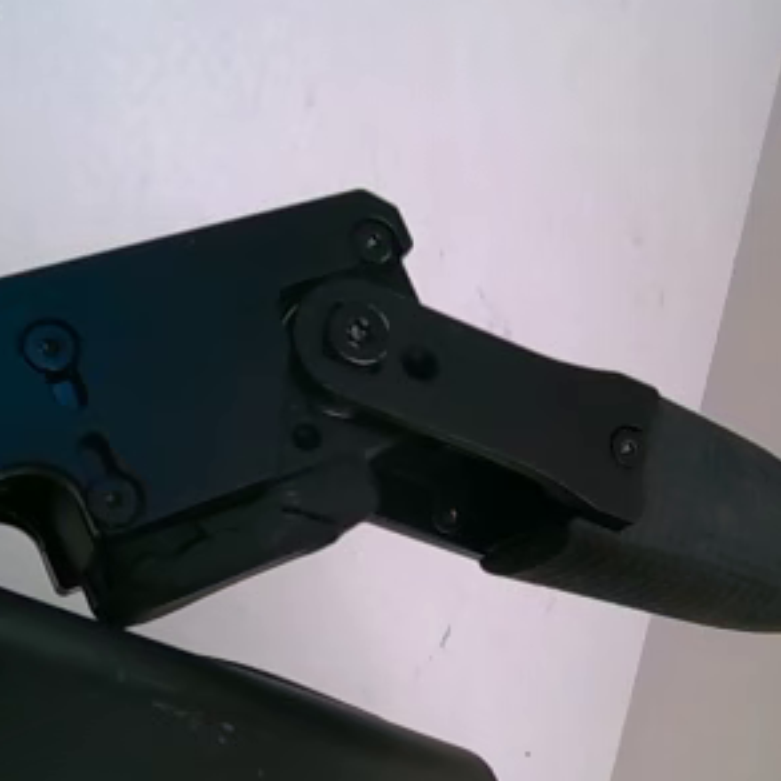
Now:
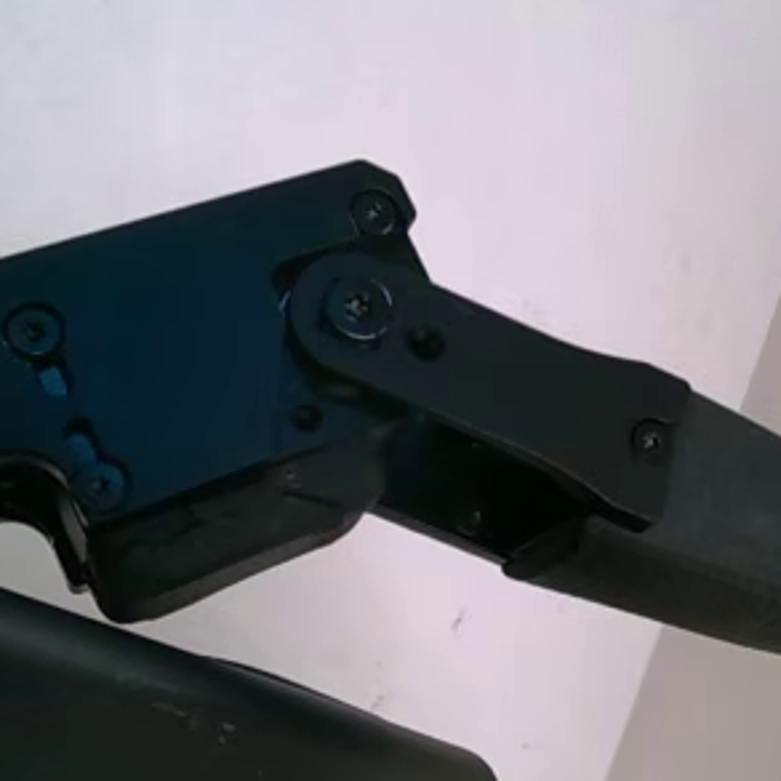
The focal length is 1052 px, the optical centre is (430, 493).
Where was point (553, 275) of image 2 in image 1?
[505, 264]
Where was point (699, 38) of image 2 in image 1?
[628, 3]
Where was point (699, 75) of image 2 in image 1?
[632, 41]
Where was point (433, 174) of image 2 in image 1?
[370, 171]
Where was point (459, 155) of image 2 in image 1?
[396, 149]
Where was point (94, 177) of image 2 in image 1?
[2, 212]
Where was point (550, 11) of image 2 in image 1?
out of view
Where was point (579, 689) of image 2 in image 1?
[575, 686]
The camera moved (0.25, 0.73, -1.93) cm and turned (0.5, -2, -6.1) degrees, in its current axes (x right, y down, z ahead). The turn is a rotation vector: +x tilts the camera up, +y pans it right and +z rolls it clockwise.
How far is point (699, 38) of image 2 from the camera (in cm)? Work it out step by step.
Same point in image 1: (628, 3)
Lens distortion: small
Corrected for the turn = (628, 3) rotated by (-0.5, 2, 6.1) degrees = (716, 36)
Disparity in x = 716 - 699 = 17 px
Pixels from centre = 716 - 430 = 286 px
Depth = (focal length * move right - pixels from centre * move ahead) / disparity = (1052 * 0.25 - 286 * (-1.93)) / 17 = (263 - (-551.98)) / 17 = 814.98 / 17 = 47.9 cm
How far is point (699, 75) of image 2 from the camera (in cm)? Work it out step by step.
Same point in image 1: (632, 41)
Lens distortion: small
Corrected for the turn = (632, 41) rotated by (-0.5, 2, 6.1) degrees = (716, 74)
Disparity in x = 716 - 699 = 17 px
Pixels from centre = 716 - 430 = 286 px
Depth = (focal length * move right - pixels from centre * move ahead) / disparity = (1052 * 0.25 - 286 * (-1.93)) / 17 = (263 - (-551.98)) / 17 = 814.98 / 17 = 47.9 cm
